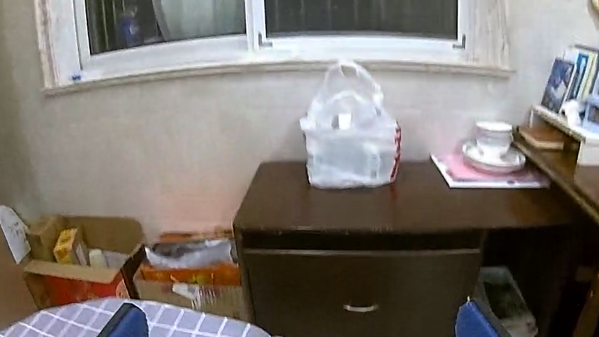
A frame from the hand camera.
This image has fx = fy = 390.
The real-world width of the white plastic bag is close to 0.24 meters.
